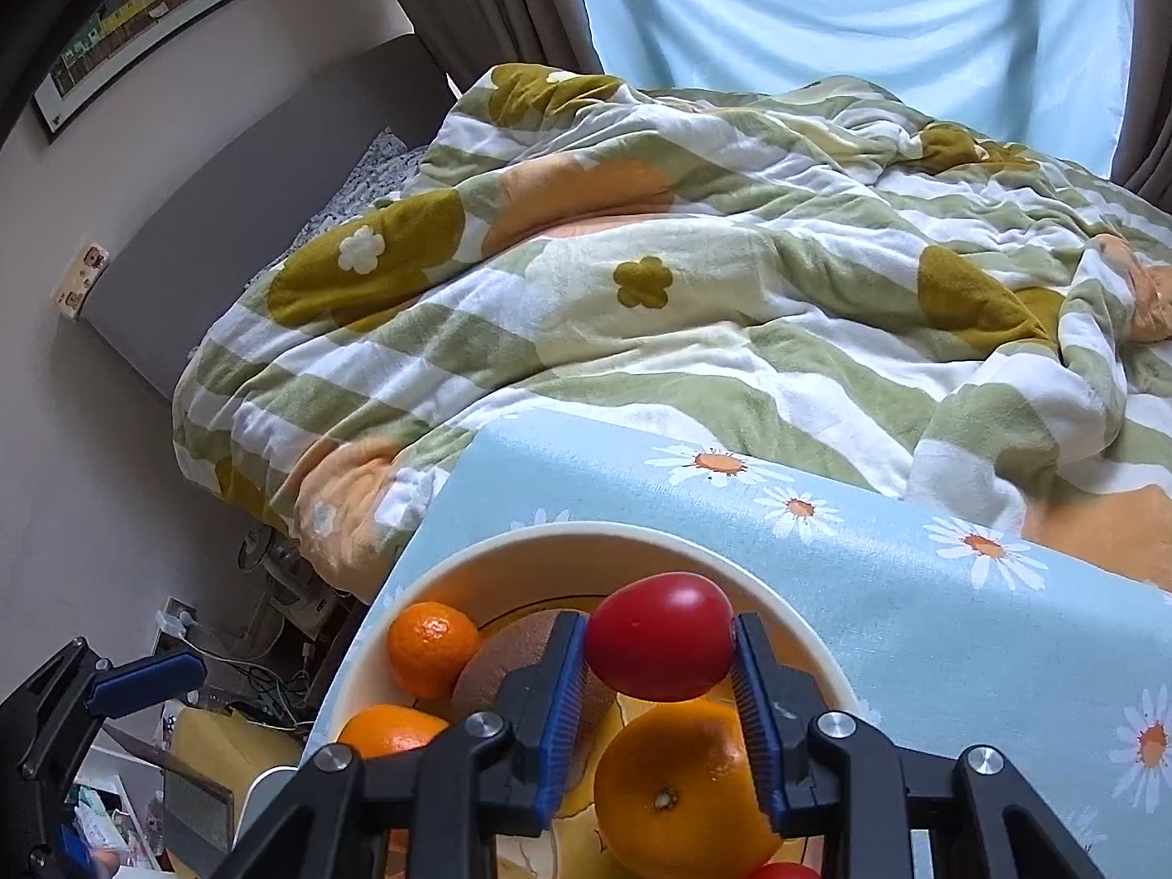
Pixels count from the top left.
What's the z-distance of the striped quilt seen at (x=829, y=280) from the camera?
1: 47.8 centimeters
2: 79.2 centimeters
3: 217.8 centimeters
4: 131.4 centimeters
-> 1
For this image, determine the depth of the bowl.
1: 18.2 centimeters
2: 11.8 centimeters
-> 1
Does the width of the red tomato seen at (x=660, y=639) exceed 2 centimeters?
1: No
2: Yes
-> 2
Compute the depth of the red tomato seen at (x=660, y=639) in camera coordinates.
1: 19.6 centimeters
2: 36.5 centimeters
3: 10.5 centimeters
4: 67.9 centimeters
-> 3
